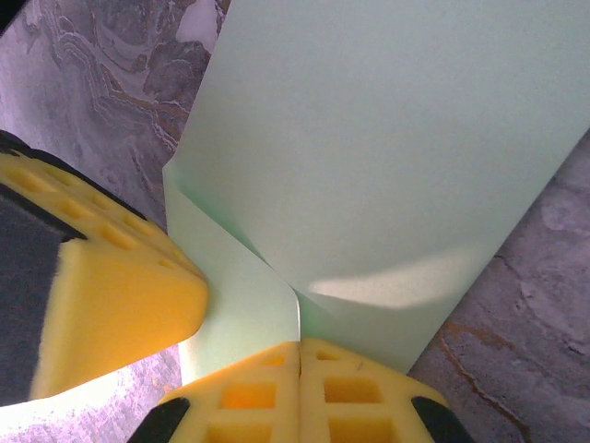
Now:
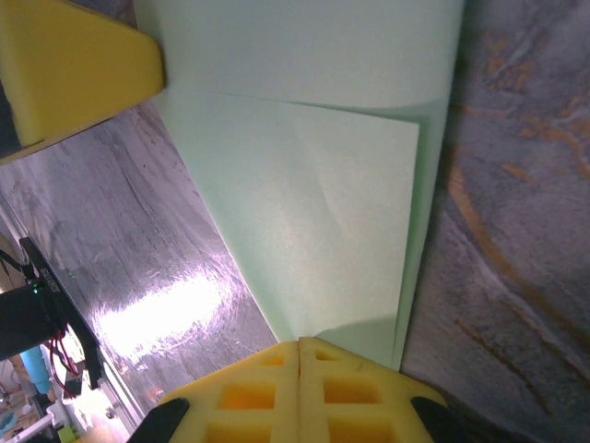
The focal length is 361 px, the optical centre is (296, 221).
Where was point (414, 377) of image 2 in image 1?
on the gripper
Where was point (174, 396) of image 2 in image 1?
on the gripper
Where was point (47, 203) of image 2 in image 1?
out of view
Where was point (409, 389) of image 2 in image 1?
on the gripper
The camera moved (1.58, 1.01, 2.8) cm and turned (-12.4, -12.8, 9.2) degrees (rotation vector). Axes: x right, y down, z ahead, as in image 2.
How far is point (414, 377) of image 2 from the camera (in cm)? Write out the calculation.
In image 1: it moves with the camera, so can't triangulate
Depth by eye ≈ 7.2 cm
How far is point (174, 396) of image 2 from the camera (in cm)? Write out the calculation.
In image 1: it moves with the camera, so can't triangulate
Depth by eye ≈ 6.6 cm
